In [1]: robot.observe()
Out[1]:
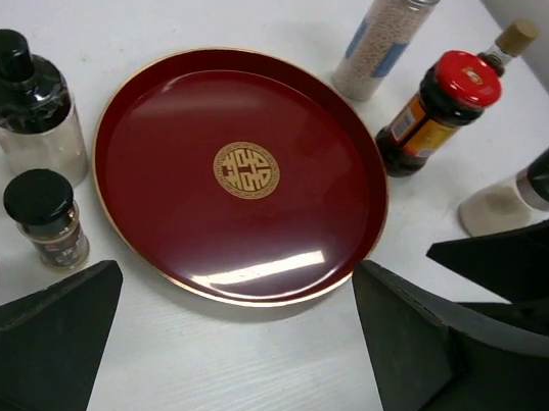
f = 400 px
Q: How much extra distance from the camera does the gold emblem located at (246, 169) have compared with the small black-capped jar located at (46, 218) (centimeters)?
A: 18.4 cm
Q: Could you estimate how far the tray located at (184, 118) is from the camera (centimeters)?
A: 43.0 cm
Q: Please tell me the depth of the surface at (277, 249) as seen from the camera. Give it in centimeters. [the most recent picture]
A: 38.7 cm
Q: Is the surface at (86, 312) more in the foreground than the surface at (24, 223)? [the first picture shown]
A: yes
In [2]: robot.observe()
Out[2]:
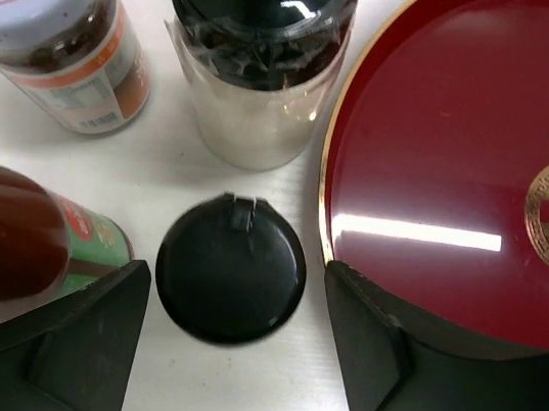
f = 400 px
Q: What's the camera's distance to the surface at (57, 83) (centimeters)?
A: 16.0 cm
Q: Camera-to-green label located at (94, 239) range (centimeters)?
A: 15.0 cm
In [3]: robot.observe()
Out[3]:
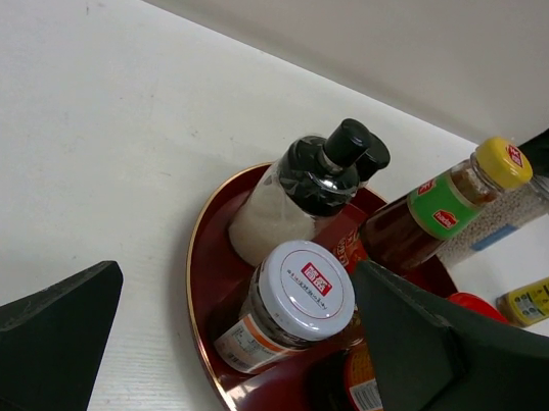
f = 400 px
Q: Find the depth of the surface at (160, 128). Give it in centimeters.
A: 38.6 cm
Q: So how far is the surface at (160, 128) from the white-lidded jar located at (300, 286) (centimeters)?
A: 23.5 cm
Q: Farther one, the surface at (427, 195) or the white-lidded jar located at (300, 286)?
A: the surface at (427, 195)
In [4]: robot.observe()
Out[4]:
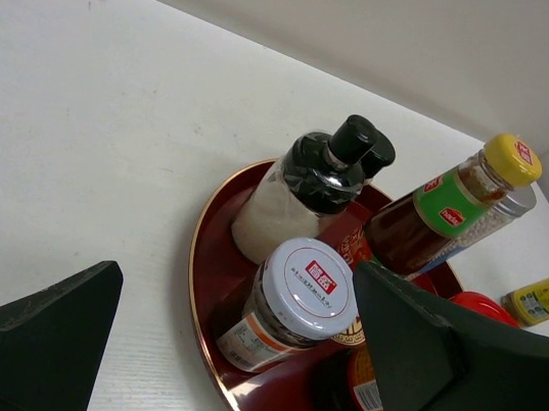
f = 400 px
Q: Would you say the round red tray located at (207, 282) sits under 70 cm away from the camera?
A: yes
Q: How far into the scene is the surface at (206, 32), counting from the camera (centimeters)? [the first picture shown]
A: 50.4 cm
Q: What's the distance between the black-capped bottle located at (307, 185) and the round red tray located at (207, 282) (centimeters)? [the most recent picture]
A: 11.0 cm
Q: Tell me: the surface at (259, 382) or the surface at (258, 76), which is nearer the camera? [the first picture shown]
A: the surface at (259, 382)
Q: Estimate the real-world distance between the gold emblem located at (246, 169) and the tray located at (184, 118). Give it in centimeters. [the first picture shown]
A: 8.8 cm
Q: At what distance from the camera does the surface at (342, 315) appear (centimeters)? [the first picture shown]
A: 37.9 cm
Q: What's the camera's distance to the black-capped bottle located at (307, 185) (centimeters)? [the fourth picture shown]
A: 27.0 cm
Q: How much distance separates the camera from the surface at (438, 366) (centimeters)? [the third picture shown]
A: 8.5 cm
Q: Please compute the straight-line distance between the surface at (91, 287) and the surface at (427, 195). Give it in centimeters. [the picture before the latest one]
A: 21.6 cm
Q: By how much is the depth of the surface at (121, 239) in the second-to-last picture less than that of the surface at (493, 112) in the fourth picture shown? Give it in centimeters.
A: 45.0 cm
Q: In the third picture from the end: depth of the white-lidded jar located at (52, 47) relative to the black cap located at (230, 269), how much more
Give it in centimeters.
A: 3.8 cm
